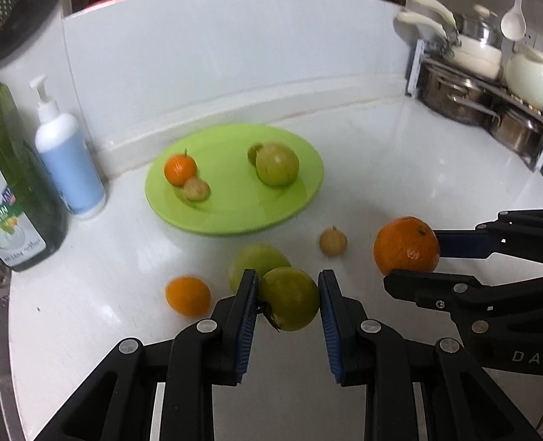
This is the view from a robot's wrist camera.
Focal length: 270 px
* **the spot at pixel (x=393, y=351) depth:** 64mm
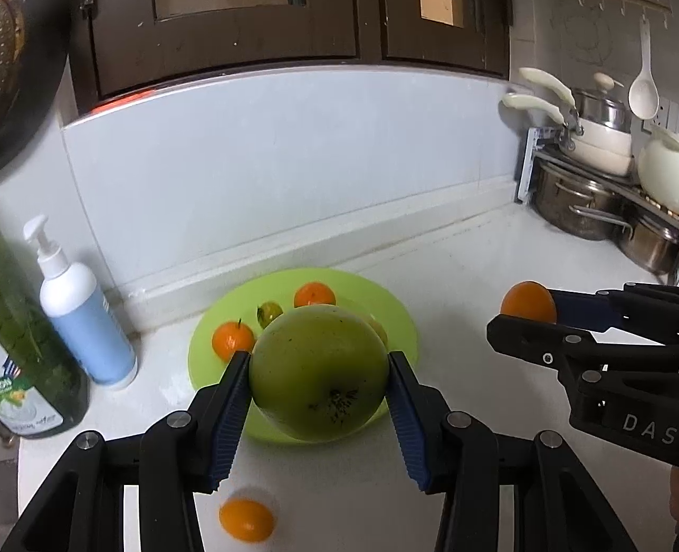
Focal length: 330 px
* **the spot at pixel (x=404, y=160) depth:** 431mm
